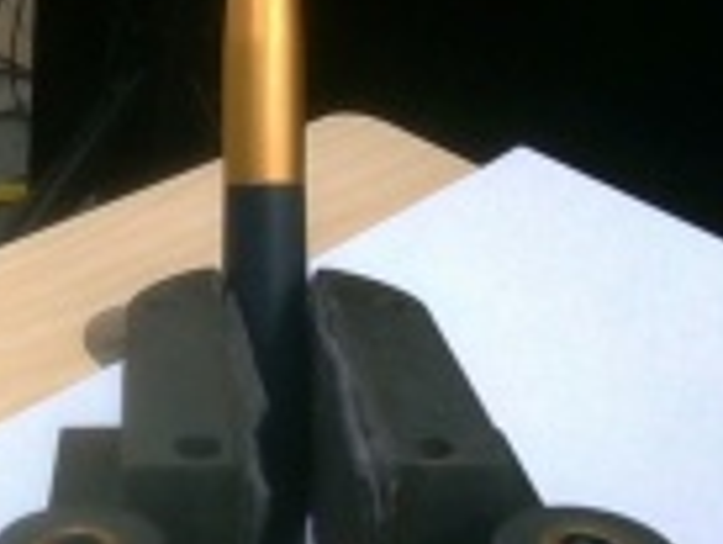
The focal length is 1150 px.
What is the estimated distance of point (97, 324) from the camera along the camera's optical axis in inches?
17.02

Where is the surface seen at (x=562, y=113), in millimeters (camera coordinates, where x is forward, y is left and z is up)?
(1165, -187, 153)

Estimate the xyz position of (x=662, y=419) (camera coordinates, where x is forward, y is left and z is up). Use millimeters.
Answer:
(429, -104, -53)

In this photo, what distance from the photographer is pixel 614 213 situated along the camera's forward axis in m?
0.56

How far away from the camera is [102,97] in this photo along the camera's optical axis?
57.10 inches

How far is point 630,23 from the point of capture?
42.94 inches

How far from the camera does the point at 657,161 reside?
1110 millimetres

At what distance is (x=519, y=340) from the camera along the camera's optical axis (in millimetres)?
452

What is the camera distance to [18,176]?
1.84m

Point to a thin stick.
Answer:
(255, 2)

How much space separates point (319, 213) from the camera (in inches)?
21.17
